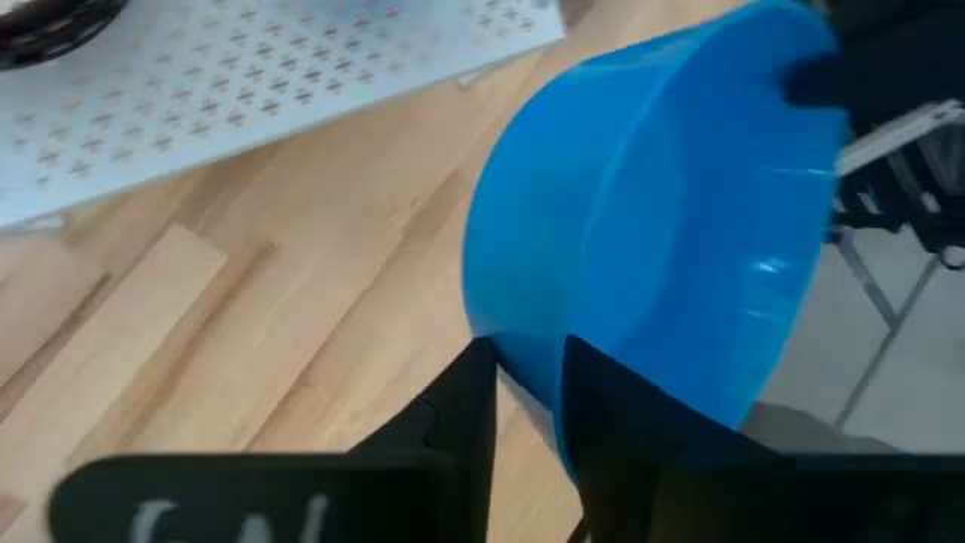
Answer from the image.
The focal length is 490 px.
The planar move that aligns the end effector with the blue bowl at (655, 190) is 1.6 inches right and 1.1 inches up.
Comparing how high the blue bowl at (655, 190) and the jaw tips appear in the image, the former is higher.
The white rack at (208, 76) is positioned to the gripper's left.
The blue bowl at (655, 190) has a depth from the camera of 5.9 inches.
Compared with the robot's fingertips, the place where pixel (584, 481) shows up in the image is lower.
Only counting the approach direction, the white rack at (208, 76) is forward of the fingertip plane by 5.4 inches.
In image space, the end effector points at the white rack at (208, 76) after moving up.
